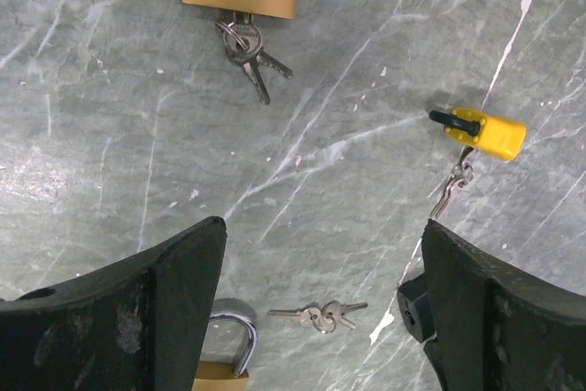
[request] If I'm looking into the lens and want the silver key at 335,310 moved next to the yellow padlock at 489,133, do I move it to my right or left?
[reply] Left.
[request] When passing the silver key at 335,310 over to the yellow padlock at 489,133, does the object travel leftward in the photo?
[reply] No.
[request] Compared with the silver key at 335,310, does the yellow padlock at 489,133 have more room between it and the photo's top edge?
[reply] No.
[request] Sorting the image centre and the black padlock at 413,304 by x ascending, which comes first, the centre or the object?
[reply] The centre.
